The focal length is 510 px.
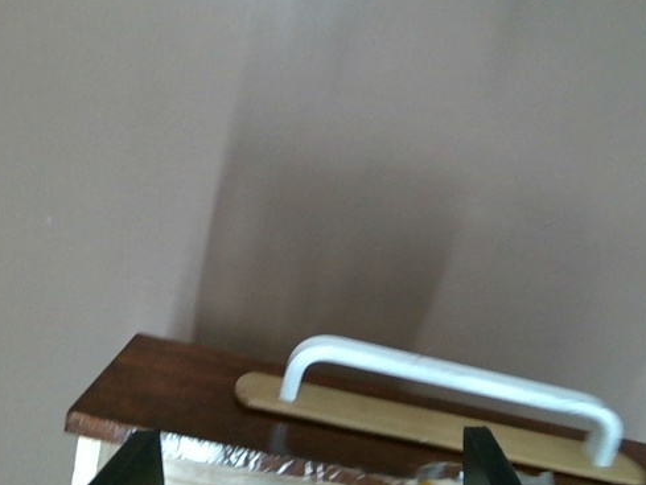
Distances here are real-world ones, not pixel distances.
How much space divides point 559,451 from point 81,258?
1.063 ft

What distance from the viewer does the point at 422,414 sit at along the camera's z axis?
0.248 meters

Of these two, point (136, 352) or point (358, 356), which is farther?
point (136, 352)

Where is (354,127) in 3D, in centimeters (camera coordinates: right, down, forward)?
(2.1, -7.6, 34.0)

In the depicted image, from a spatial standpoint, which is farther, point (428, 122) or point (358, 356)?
point (428, 122)

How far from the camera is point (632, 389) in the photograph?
39.4 cm

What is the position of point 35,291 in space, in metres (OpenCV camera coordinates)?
(-0.205, 0.035, 0.372)

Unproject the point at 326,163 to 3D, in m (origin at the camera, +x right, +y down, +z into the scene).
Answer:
(0.003, -0.053, 0.347)

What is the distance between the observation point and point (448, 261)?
365 millimetres

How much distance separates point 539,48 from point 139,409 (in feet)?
1.020

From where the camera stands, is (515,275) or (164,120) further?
(515,275)

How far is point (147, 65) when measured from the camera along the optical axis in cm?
33.0

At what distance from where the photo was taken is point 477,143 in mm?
342

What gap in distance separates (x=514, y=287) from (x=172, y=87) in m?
0.275

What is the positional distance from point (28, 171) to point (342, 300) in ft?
0.755

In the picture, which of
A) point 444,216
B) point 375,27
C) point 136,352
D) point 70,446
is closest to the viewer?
point 136,352

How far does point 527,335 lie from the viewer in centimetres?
38.1

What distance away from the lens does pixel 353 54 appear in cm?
32.8

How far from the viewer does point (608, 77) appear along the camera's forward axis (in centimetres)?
32.9

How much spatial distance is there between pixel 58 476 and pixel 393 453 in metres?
0.328

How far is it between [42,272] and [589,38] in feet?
1.322

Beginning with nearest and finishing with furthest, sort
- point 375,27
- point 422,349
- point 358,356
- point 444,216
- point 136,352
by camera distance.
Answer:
point 358,356 → point 136,352 → point 375,27 → point 444,216 → point 422,349

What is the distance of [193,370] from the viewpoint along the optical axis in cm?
24.2
